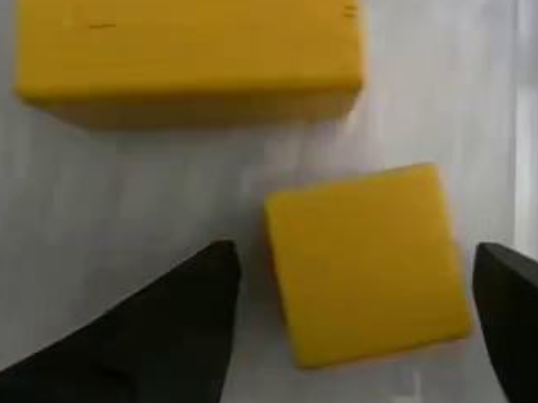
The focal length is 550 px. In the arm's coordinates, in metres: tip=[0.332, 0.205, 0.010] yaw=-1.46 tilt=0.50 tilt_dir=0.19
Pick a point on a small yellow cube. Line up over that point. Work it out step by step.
Small yellow cube: pixel (365, 262)
Where the gripper would land: (354, 263)
Offset right in the picture ≈ 0.001 m
Offset up in the picture ≈ 0.002 m
Picture right, in the arm's axes = (cos(yaw), sin(yaw)) = (cos(-1.46), sin(-1.46)) = (0.111, -0.994)
Picture up, in the arm's axes = (-sin(yaw), cos(yaw)) = (0.994, 0.111)
Move = offset right × picture right + offset up × picture up = 0.001 × (0.111, -0.994) + 0.002 × (0.994, 0.111) = (0.002, -0.001) m
Target = tip + move = (0.332, 0.205) + (0.002, -0.001) = (0.334, 0.204) m
Distance to move = √(0.002² + (-0.001)²) = 0.002 m
Lined up before the move (within 0.02 m)? 0.002 < 0.02, so yes
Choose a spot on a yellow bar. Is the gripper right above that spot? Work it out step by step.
Yellow bar: pixel (187, 14)
Where the gripper would land: (354, 263)
Offset right in the picture ≈ -0.028 m
Offset up in the picture ≈ 0.041 m
Picture right, in the arm's axes = (cos(yaw), sin(yaw)) = (cos(-1.46), sin(-1.46)) = (0.111, -0.994)
Picture up, in the arm's axes = (-sin(yaw), cos(yaw)) = (0.994, 0.111)
Move = offset right × picture right + offset up × picture up = -0.028 × (0.111, -0.994) + 0.041 × (0.994, 0.111) = (0.038, 0.032) m
Target = tip + move = (0.332, 0.205) + (0.038, 0.032) = (0.370, 0.237) m
Distance to move = √(0.038² + 0.032²) = 0.050 m
Lined up (within 0.02 m)? 0.050 ≥ 0.02, so no
